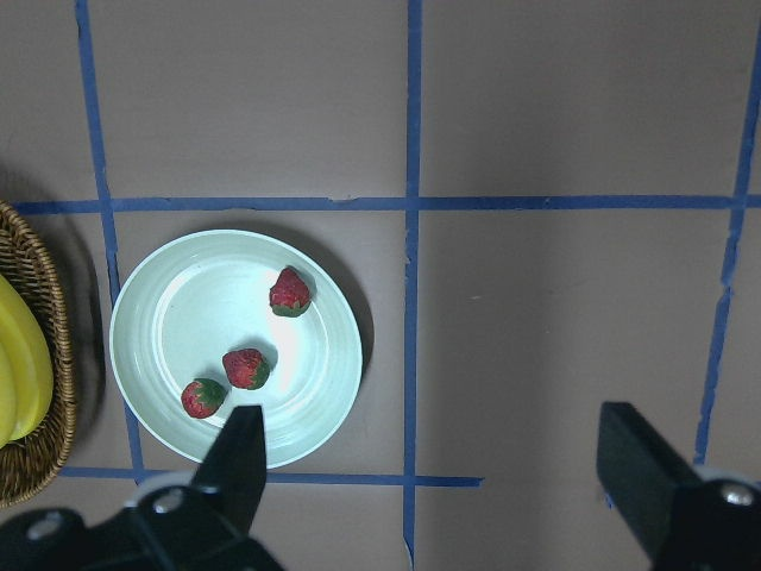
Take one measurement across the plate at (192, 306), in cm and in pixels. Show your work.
Actual size ≈ 19.3 cm
Edge pixels: (109, 336), (360, 357)
Size in pixels = √((360 - 109)² + (357 - 336)²) = 252 px
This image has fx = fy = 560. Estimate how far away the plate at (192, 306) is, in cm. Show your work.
Distance from the camera = focal length × actual size / size in pixels = 560 × 19.3 / 252 = 42.9 cm
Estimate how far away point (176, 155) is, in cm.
41.5
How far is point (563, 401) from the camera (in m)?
0.448
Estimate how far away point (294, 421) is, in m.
0.451
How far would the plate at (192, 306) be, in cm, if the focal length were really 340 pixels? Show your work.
Distance from the camera = focal length × actual size / size in pixels = 340 × 19.3 / 252 = 26.0 cm
